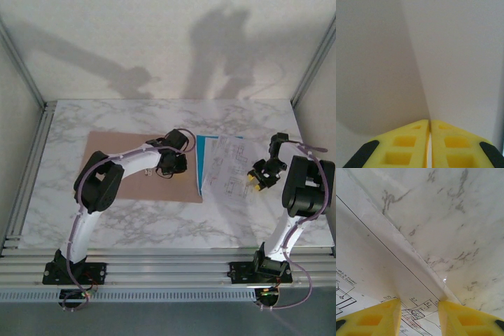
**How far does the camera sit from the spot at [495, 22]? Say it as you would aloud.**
Nine centimetres.

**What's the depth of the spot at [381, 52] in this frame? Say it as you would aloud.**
Seven centimetres.

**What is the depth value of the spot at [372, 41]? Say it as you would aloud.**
Seven centimetres.

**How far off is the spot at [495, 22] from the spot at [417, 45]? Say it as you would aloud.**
Five centimetres.

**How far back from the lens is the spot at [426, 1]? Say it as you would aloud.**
Seven centimetres.

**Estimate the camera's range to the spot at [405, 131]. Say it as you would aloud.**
Seven centimetres.

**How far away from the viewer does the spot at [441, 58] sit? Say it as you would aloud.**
Eight centimetres.

